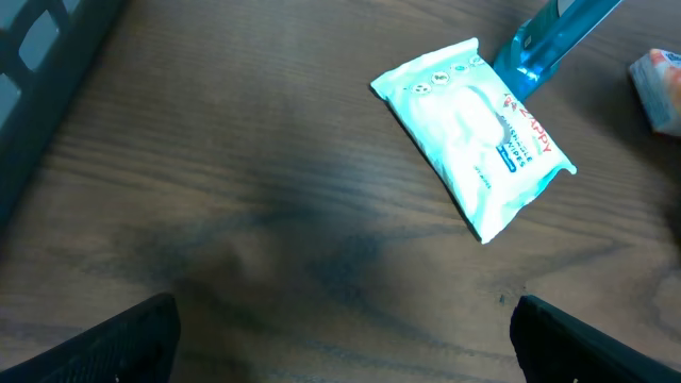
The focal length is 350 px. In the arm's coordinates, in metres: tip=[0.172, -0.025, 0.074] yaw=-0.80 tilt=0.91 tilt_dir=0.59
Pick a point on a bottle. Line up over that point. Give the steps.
Bottle: pixel (547, 36)
Going straight down, the gripper lands at: (301, 330)
Error right in the picture ≈ 0.147 m
Error up in the picture ≈ 0.180 m
Picture right, in the arm's axes = (cos(yaw), sin(yaw)) = (cos(-0.80), sin(-0.80)) = (0.697, -0.717)
Picture up, in the arm's axes = (-sin(yaw), cos(yaw)) = (0.717, 0.697)
Move = error right × picture right + error up × picture up = 0.147 × (0.697, -0.717) + 0.180 × (0.717, 0.697) = (0.232, 0.020) m
New position = tip + move = (0.172, -0.025) + (0.232, 0.020) = (0.404, -0.005) m
Length of the move = √(0.232² + 0.020²) = 0.233 m
Lined up before the move (within 0.02 m)? 0.233 ≥ 0.02, so no
